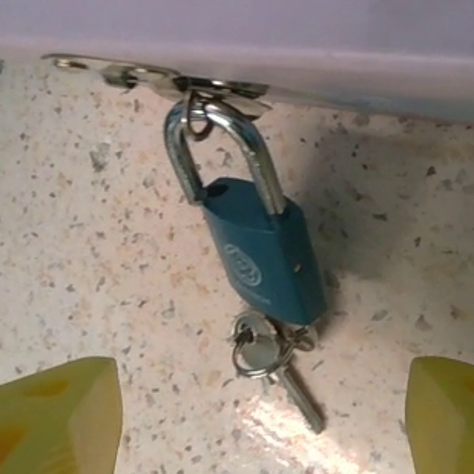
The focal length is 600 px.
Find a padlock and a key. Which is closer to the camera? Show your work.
Padlock: pixel (260, 233), depth ≈ 10.8 cm
Key: pixel (263, 356), depth ≈ 13.6 cm
Comparison: 10.8 < 13.6
Closer: padlock
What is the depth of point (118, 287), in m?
0.168
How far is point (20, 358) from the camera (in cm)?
19.1
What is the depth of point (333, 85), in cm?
5.7
